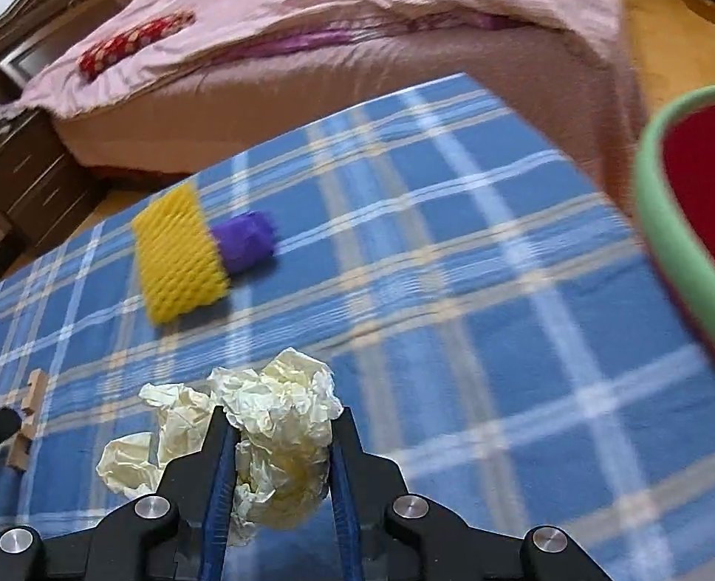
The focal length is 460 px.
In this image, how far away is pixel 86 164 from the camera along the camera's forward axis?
151.5cm

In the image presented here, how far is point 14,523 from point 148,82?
3.939 feet

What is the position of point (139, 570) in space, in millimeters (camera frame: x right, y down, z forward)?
(-32, 44, 55)

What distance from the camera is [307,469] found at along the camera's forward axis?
113 mm

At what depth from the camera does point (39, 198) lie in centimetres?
144.8

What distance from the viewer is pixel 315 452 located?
0.112 metres

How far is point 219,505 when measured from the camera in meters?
0.081

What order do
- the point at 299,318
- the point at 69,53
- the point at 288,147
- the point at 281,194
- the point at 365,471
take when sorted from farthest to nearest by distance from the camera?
1. the point at 69,53
2. the point at 288,147
3. the point at 281,194
4. the point at 299,318
5. the point at 365,471

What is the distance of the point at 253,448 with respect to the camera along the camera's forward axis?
111mm

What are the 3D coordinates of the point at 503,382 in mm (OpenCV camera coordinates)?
(60, 36, 177)

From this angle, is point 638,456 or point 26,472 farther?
point 26,472

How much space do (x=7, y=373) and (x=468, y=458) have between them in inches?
13.39

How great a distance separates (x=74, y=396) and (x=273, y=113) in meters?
0.840

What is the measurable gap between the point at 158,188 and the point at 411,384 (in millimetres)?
1544

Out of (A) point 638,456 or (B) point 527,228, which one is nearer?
(A) point 638,456

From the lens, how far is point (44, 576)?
5.2 centimetres

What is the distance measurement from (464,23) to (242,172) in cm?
54.6

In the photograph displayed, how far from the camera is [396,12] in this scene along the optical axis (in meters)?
0.698

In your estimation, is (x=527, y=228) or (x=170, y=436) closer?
(x=170, y=436)

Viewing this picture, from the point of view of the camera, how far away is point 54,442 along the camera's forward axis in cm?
22.0

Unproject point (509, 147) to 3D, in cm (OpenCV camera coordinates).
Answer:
(10.0, -9.1, 27.3)

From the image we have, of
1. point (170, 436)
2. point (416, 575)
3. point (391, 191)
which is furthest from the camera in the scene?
point (391, 191)

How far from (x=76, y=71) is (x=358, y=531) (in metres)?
1.859
